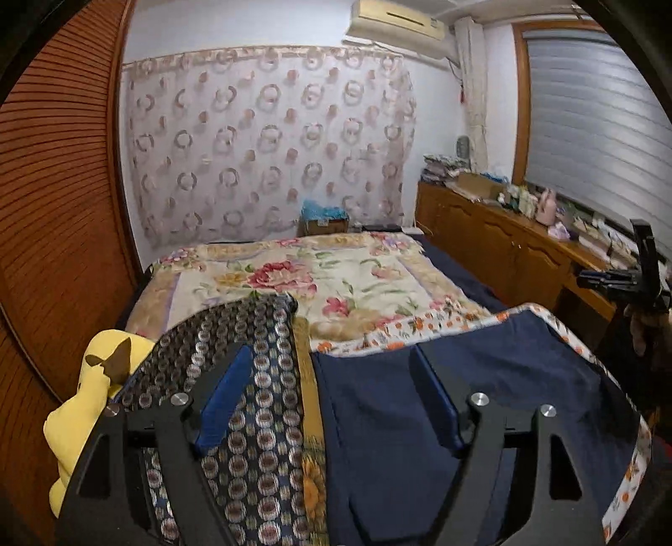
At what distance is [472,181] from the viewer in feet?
4.997

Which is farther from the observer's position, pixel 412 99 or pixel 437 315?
pixel 412 99

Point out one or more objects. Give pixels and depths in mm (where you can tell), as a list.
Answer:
- orange-flowered cloth (445, 328)
- navy garment (518, 364): 286 mm
- patterned pillow (252, 403): 181 mm

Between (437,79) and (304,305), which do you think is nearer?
(304,305)

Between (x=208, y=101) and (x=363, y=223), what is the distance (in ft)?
4.969

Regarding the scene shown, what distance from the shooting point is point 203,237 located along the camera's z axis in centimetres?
176.5

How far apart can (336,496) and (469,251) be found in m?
1.786

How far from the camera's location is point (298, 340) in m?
0.284

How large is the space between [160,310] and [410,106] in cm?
213.3

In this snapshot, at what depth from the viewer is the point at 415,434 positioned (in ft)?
0.704

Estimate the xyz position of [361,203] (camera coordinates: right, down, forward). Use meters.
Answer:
(0.244, -0.622, 1.972)

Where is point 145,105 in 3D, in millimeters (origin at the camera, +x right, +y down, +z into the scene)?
(-1272, -1222, 1122)

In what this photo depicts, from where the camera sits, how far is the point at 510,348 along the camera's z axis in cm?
31.0

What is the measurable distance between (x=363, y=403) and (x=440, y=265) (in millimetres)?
1057

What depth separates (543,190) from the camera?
1284 mm

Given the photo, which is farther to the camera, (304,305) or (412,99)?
(412,99)

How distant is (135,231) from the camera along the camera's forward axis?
154.5cm

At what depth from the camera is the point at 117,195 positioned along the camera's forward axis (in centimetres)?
72.1
